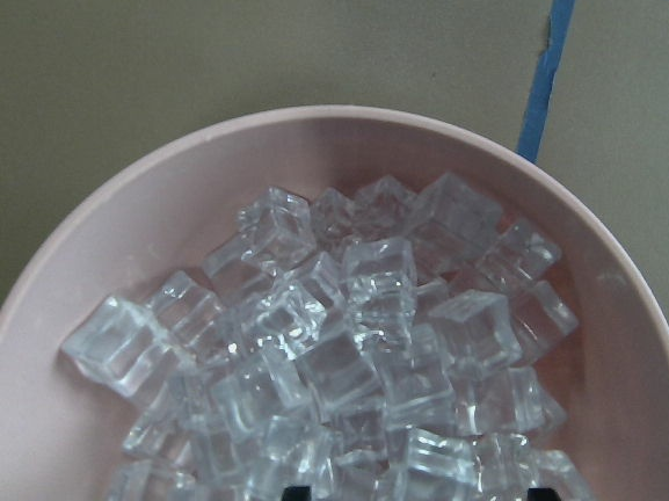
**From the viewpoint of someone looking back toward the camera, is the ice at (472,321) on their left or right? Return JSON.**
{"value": "left"}

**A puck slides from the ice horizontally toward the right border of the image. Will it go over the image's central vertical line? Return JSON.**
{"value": "no"}

